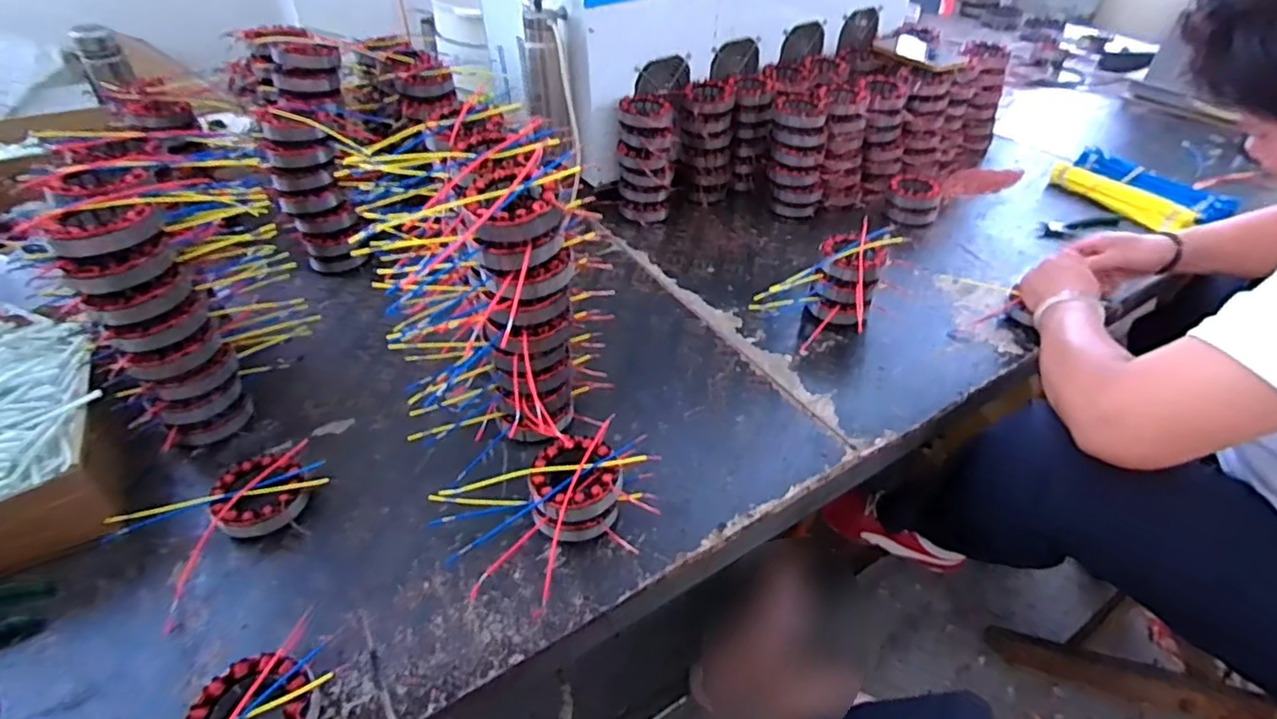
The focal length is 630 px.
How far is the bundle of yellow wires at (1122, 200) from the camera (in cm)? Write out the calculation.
Edge pixels: (1051, 171), (1189, 226)
Actual size ≈ 25.7 cm
Size in pixels = √((1189 − 1051)² + (226 − 171)²) = 149 px
Depth = focal length × actual size / size in pixels = 630 × 25.7 / 149 = 108.7 cm
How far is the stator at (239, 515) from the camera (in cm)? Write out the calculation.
Edge pixels: (116, 535), (310, 439)
Actual size ≈ 21.7 cm
Size in pixels = √((310 − 116)² + (535 − 439)²) = 216 px
Depth = focal length × actual size / size in pixels = 630 × 21.7 / 216 = 63.3 cm
